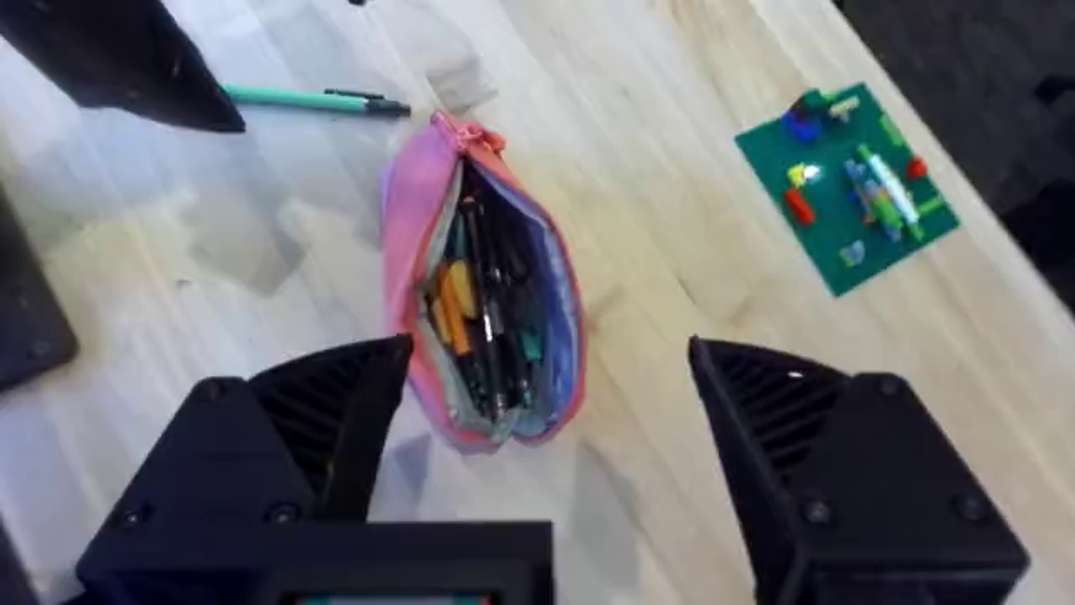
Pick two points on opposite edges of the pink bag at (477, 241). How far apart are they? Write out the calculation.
True span ~ 19.4 cm
Edge pixels: (466, 124), (497, 441)
Apparent span = sqrt((497 - 466)**2 + (441 - 124)**2) = 319 px
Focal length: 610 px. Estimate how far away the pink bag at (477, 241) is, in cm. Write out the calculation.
Depth = focal length * true span / apparent span = 610 * 19.4 / 319 = 37.1 cm
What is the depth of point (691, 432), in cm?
44.6
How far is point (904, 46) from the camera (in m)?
1.84
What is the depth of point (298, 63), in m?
0.46
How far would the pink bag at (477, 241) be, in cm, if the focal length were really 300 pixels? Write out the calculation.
Depth = focal length * true span / apparent span = 300 * 19.4 / 319 = 18.2 cm
